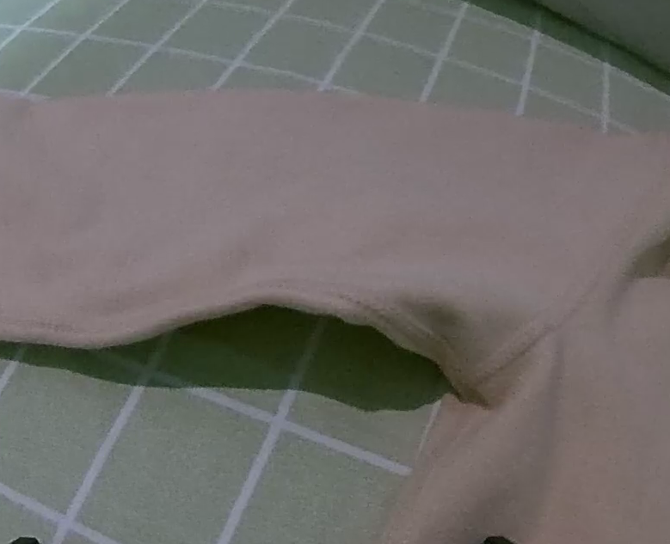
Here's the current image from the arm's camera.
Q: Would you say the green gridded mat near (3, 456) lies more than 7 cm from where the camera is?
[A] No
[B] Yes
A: [B]
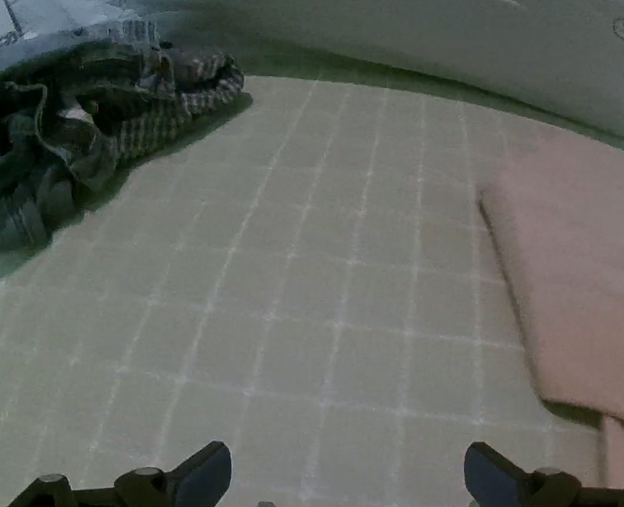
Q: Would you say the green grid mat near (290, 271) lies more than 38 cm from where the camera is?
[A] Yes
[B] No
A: [B]
